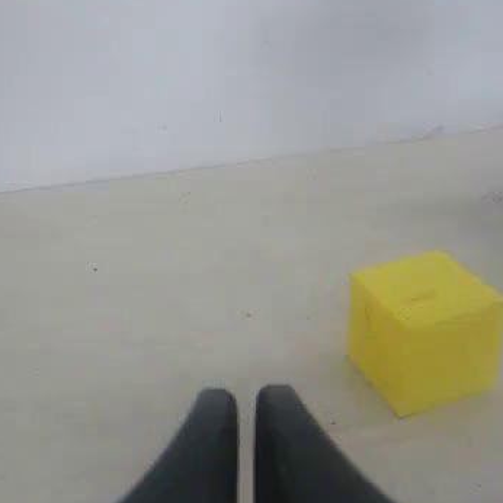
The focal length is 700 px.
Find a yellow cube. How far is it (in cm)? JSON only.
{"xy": [428, 322], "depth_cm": 36.1}
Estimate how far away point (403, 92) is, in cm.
68.9
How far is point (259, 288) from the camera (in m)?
0.490
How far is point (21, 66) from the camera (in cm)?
59.8
